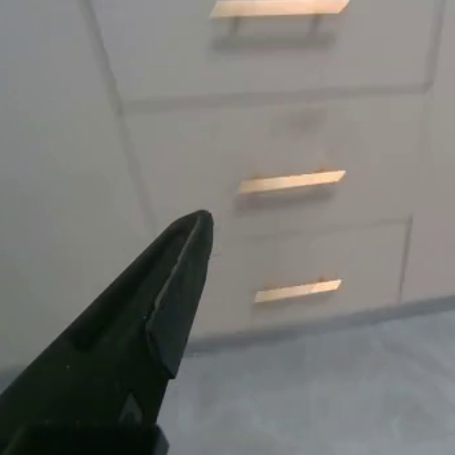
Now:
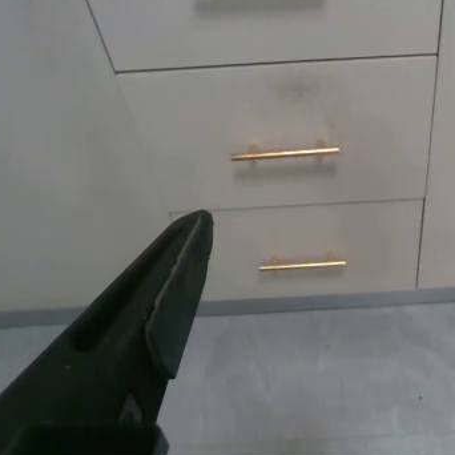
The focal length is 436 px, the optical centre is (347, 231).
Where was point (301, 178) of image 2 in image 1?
[298, 205]
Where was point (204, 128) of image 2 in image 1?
[209, 159]
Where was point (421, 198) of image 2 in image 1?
[406, 220]
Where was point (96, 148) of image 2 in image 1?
[91, 183]
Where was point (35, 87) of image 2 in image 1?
[31, 121]
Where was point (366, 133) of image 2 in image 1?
[362, 160]
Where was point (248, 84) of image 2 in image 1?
[257, 116]
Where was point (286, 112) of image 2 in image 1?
[291, 142]
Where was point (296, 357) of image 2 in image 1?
[290, 383]
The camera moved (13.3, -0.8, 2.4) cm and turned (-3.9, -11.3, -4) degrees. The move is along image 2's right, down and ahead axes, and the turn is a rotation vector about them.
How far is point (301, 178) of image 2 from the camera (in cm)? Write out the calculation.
In image 1: (298, 205)
Lens distortion: small
Without the rotation = (298, 205) rotated by (3.9, 11.3, 4) degrees = (387, 175)
Parallax in x = 387 - 301 = 86 px
Pixels from centre = 387 - 347 = 40 px
Depth = (focal length * move right - pixels from centre * move ahead) / parallax = (436 * 13.3 - 40 * 2.4) / 86 = (5798.8 - 96) / 86 = 5702.8 / 86 = 66.3 cm
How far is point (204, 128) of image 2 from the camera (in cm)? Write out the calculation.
In image 1: (209, 159)
Lens distortion: small
Without the rotation = (209, 159) rotated by (3.9, 11.3, 4) degrees = (304, 125)
Parallax in x = 304 - 204 = 100 px
Pixels from centre = 304 - 347 = -43 px
Depth = (focal length * move right - pixels from centre * move ahead) / parallax = (436 * 13.3 - (-43) * 2.4) / 100 = (5798.8 - (-103.2)) / 100 = 5902 / 100 = 59.0 cm
